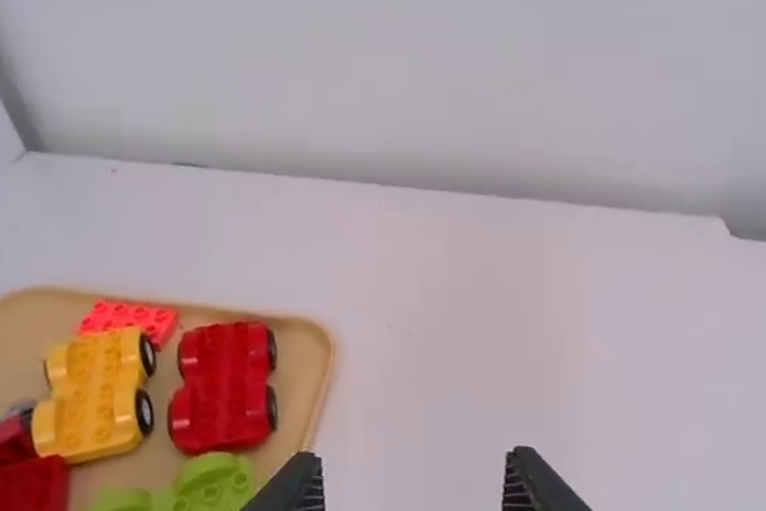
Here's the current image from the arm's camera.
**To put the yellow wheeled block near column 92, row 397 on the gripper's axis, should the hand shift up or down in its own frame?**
To aim directly at the yellow wheeled block near column 92, row 397, the end effector must shift, in its own frame, down.

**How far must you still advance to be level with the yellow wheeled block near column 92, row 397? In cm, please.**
Around 20.5 cm to go.

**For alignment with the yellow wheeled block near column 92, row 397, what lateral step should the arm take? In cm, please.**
For the yellow wheeled block near column 92, row 397: 19.7 cm left.

